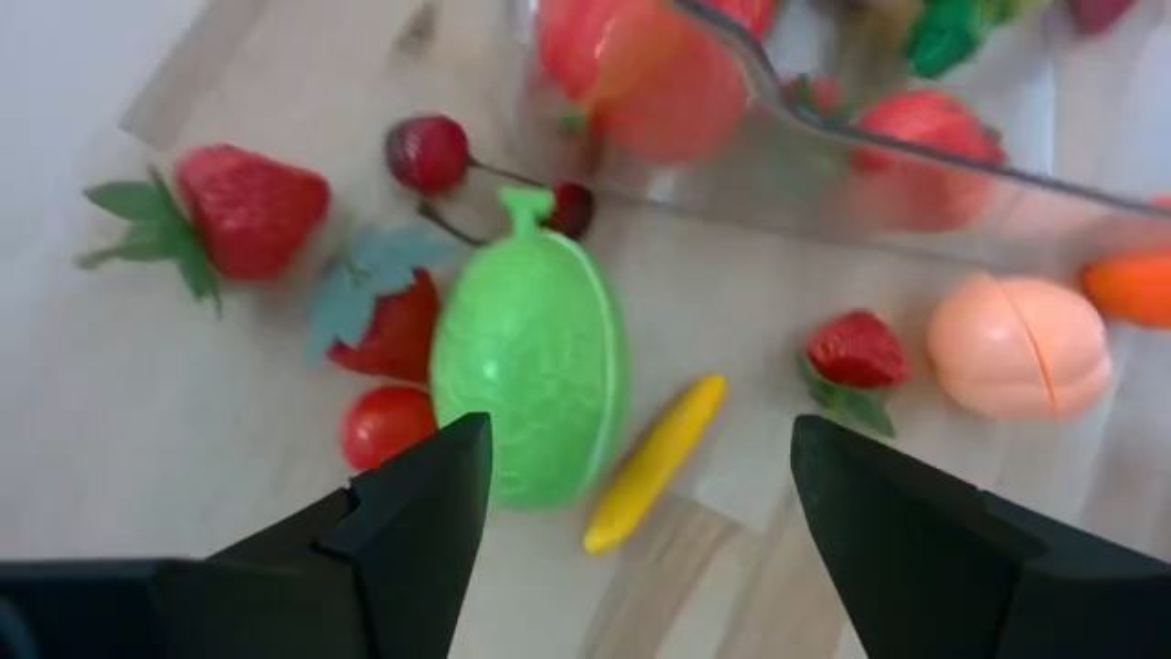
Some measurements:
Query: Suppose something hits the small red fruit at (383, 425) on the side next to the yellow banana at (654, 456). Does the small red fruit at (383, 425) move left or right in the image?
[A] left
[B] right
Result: [A] left
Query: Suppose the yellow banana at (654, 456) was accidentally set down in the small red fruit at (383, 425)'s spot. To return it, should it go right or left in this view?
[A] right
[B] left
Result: [A] right
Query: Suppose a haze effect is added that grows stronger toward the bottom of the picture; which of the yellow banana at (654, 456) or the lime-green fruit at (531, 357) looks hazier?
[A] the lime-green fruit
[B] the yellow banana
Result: [B] the yellow banana
